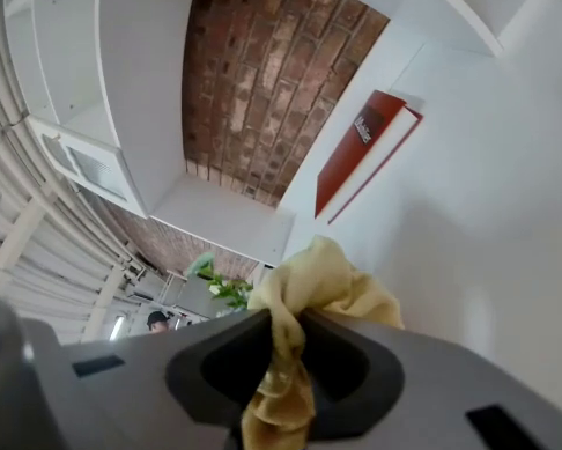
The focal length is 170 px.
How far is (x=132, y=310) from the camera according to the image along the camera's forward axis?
3075mm

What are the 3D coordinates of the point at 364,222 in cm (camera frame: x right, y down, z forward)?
(12.5, -0.3, 24.6)

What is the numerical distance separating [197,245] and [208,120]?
1252 mm

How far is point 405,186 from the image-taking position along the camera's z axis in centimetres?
18.7

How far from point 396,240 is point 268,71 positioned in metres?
0.51

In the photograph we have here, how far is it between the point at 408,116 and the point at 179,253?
2260 millimetres

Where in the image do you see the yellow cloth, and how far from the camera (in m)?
(325, 282), 0.101 m

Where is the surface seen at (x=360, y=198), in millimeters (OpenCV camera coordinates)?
(136, -46, 283)

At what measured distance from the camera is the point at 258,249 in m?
0.63

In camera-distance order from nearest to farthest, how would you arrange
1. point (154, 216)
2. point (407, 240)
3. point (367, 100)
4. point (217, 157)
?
point (407, 240), point (367, 100), point (154, 216), point (217, 157)

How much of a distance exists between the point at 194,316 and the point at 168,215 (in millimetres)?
2193

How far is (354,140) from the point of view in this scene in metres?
0.30

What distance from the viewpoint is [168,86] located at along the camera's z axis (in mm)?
349

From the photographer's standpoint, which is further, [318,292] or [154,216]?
[154,216]

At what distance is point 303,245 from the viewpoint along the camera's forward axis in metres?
0.48

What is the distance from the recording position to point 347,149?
321 millimetres

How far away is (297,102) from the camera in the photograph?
444 mm

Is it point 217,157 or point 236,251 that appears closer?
point 236,251
